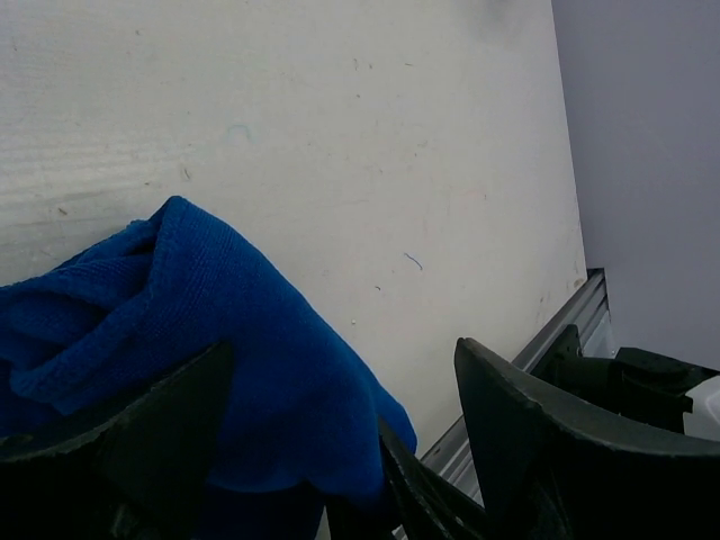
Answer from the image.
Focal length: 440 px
The camera is separated from the spot at (457, 107) by 37 centimetres.
From the look of it, the spot at (2, 277) is 14 centimetres from the camera.
From the viewpoint of this photo, the spot at (496, 402) is 10 centimetres away.
From the viewpoint of this photo, the spot at (213, 96) is 20 centimetres away.
The scene depth at the spot at (432, 331) is 33 centimetres.
